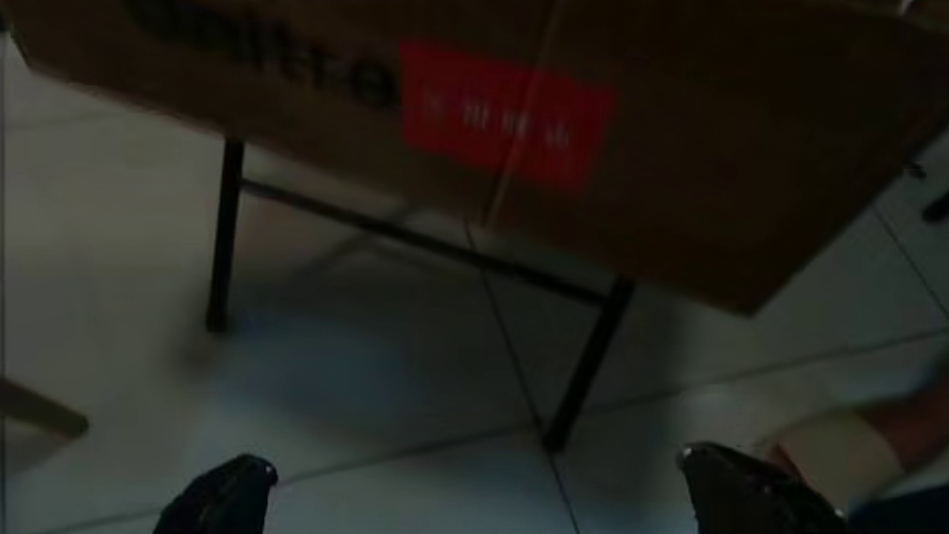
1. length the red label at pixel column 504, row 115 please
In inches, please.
4.0 inches
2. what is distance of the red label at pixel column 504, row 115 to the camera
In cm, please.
34.9 centimetres
